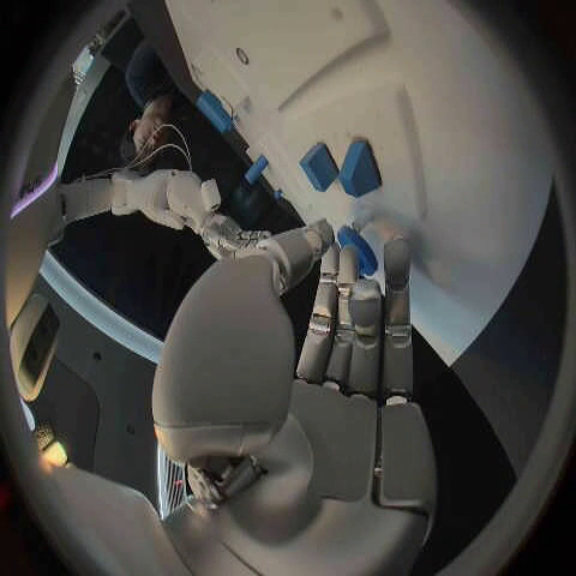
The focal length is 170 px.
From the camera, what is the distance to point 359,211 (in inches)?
4.98

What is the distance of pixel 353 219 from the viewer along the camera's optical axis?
146mm

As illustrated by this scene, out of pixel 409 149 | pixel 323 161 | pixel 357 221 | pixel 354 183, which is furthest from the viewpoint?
pixel 357 221

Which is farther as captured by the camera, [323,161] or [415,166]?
[323,161]

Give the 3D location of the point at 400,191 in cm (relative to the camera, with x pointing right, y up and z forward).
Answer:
(5.3, 3.7, 6.1)

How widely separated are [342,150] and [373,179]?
0.024 m

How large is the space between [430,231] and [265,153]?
8.12 inches

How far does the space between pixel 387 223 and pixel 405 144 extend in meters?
0.064

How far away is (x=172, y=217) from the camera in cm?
31.2

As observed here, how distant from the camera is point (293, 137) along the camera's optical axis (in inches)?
4.58

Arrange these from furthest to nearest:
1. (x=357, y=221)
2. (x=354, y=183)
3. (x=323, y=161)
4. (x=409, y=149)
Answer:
1. (x=357, y=221)
2. (x=323, y=161)
3. (x=354, y=183)
4. (x=409, y=149)

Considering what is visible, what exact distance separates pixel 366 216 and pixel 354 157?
0.058 m

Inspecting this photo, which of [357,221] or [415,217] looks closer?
[415,217]

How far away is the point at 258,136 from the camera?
185 millimetres

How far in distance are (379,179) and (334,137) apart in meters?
0.032

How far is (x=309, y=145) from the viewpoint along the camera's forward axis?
104 mm

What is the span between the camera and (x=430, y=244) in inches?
2.84

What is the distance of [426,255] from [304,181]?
150 mm

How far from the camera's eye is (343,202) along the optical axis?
0.139 m

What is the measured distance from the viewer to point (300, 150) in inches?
4.87

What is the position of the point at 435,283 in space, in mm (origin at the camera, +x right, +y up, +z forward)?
(105, 3, 88)

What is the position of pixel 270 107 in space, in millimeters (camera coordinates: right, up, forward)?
(-16, 125, 106)

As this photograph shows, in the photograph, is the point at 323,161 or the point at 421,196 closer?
the point at 421,196
